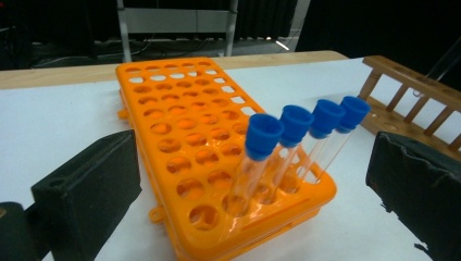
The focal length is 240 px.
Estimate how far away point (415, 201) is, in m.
0.067
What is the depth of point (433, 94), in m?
0.258
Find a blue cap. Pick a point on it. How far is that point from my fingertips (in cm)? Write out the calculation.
Where the fingertips would meet: at (250, 146), depth: about 11.4 cm
Blue cap: at (264, 131), depth: about 11.2 cm
Ahead = object depth - fingertip depth = 11.2 - 11.4 = -0.2 cm
Right of the fingertips: about 0.7 cm
Down from the fingertips: about -0.7 cm
Total distance = sqrt(ahead^2 + right^2 + down^2) = sqrt((-0.2)^2 + 0.7^2 + (-0.7)^2) = 1.0 cm
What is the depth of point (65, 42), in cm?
146.5
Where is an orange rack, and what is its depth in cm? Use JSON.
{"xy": [187, 111], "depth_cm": 22.6}
